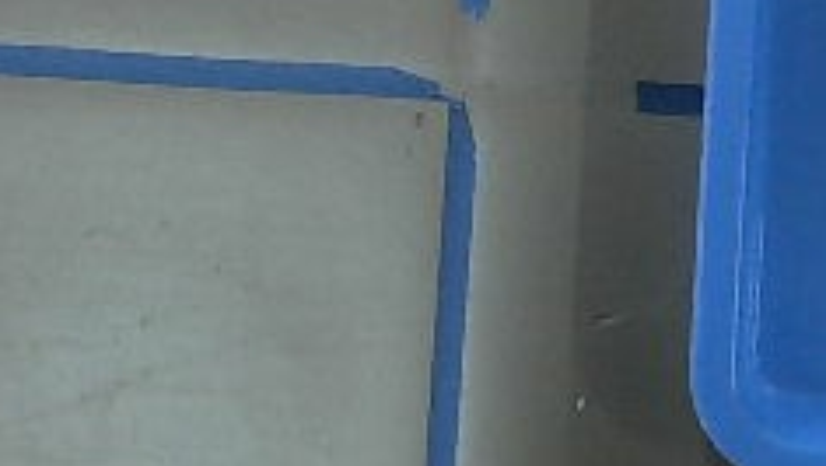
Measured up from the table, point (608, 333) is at 0.0 centimetres.
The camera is 53.1 centimetres above the table.
